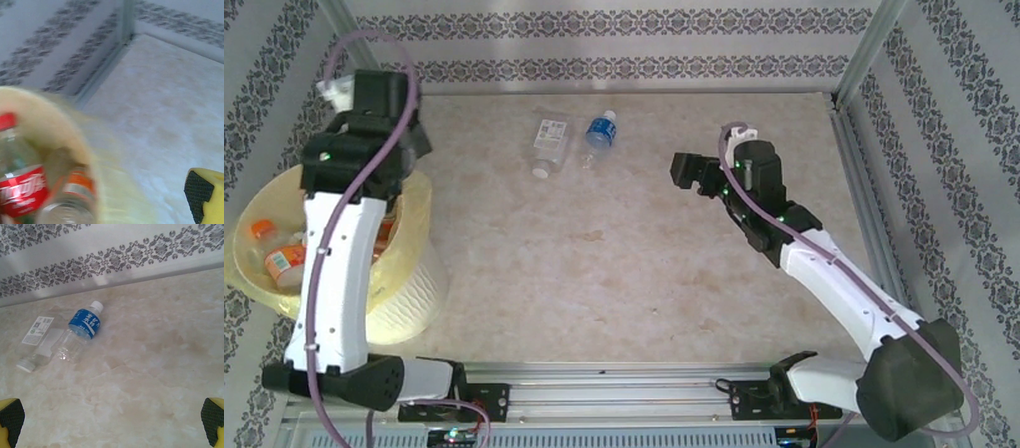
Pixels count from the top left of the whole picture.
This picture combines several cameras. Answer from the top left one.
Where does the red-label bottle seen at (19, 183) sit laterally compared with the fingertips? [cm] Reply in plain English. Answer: The off-center distance of the red-label bottle seen at (19, 183) from the gripper centerline is 8.0 centimetres left.
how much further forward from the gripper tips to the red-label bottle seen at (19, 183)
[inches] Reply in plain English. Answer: Moving straight along its axis, the tool tip reaches the level of the red-label bottle seen at (19, 183) after 4.1 inches.
